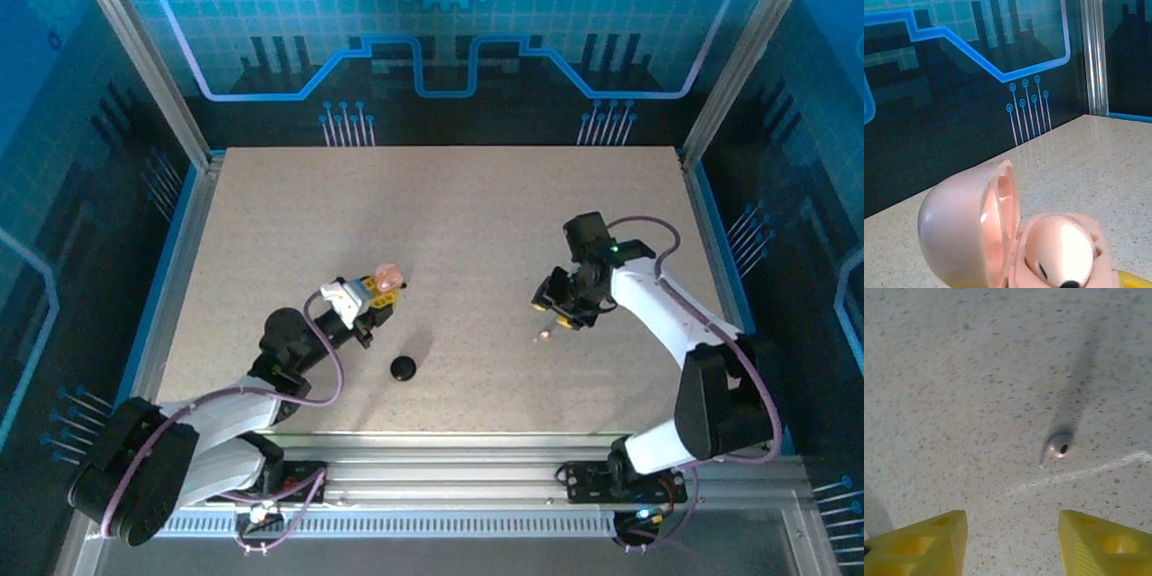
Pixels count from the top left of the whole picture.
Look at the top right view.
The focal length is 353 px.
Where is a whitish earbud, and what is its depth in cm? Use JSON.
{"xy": [1060, 254], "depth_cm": 5.9}
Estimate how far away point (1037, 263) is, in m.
0.061
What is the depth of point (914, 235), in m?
0.494
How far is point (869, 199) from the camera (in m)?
0.558
